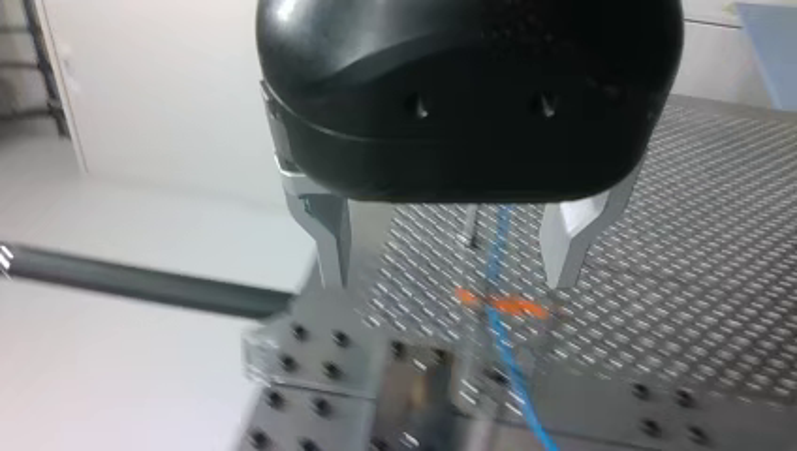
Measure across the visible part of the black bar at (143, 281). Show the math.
Physical size ≈ 2.7 cm
Endpoints: (140, 300), (146, 268)
Size in the image = sqrt((146 - 140)^2 + (300 - 268)^2) = 33 px
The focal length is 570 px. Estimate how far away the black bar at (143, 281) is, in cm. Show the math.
Distance = focal length * physical size / size in the image = 570 * 2.7 / 33 = 46.6 cm
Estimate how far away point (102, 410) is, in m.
1.150
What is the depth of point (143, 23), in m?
1.455
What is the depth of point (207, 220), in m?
1.660
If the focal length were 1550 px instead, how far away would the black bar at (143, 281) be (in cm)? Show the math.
Distance = focal length * physical size / size in the image = 1550 * 2.7 / 33 = 126.8 cm
